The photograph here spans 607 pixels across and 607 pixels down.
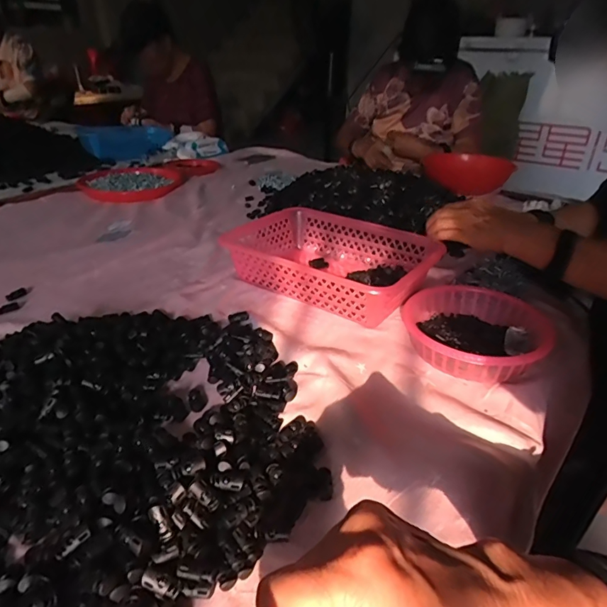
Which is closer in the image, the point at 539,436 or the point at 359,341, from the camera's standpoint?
the point at 539,436

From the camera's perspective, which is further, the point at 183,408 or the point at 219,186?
the point at 219,186

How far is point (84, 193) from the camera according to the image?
104.6 centimetres

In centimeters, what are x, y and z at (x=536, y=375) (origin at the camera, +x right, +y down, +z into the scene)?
(27.3, 8.4, 52.3)

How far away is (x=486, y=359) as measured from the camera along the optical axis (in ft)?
1.533

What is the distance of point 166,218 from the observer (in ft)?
3.063

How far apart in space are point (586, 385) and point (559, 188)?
72.06 inches

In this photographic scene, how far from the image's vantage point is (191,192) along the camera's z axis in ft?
3.595

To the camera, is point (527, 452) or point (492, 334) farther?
point (492, 334)

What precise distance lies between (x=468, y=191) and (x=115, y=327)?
1.119 m

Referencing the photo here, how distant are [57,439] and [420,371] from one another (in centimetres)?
38.0

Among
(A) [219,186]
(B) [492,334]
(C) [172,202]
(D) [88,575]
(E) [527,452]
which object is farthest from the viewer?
(A) [219,186]

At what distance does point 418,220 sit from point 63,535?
0.729m

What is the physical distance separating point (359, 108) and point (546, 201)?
66.2 cm

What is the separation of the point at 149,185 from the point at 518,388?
93.5 cm

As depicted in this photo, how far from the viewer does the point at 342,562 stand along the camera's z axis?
0.591 ft

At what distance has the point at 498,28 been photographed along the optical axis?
1927mm

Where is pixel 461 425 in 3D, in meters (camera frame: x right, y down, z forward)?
(0.159, 0.122, 0.449)

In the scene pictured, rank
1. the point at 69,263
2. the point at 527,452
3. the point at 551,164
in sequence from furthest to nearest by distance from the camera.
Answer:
the point at 551,164 > the point at 69,263 > the point at 527,452

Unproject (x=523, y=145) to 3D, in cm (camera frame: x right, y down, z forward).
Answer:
(96.9, -69.8, 196.5)

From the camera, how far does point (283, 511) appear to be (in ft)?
1.196

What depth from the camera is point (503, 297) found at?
0.583m

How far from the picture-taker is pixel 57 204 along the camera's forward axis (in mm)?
997
